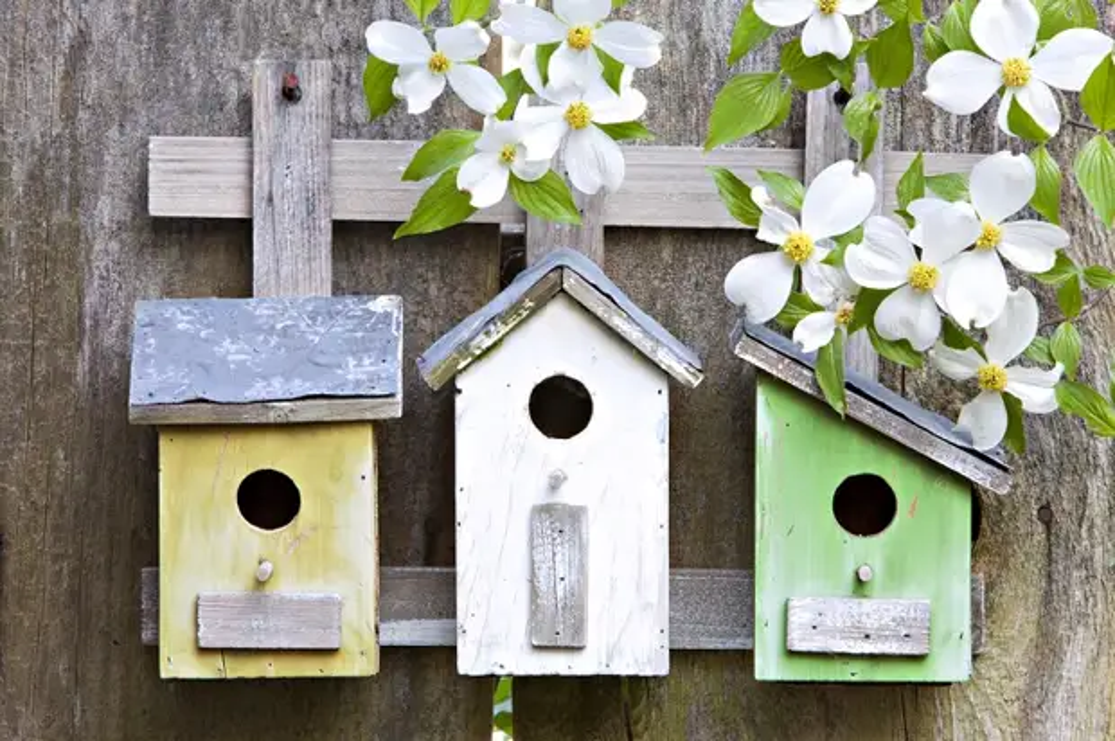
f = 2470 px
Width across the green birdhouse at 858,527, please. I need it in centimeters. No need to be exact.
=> 12
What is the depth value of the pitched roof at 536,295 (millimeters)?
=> 1187
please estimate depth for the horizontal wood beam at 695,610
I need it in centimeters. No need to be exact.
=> 125
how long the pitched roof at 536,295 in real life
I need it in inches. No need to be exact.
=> 5
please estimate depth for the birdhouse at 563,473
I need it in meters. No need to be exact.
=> 1.19
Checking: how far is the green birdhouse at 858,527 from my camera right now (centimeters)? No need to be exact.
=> 127
